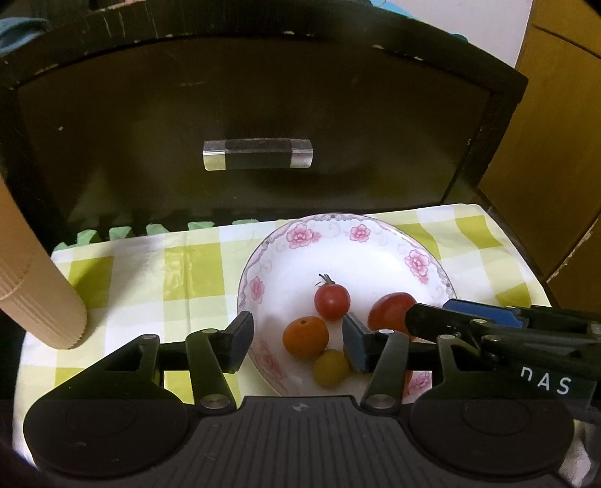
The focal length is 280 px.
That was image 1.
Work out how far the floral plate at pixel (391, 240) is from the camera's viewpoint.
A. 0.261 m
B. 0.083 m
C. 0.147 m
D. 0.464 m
A. 0.261 m
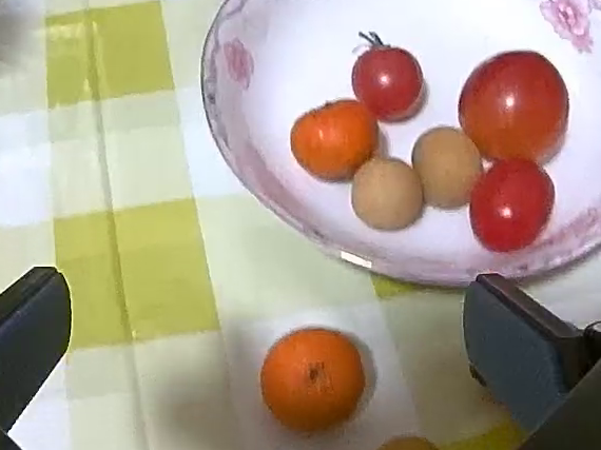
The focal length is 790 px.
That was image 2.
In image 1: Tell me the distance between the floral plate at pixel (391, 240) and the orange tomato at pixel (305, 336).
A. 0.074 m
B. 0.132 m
B. 0.132 m
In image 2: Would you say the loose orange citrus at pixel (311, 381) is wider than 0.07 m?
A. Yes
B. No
B. No
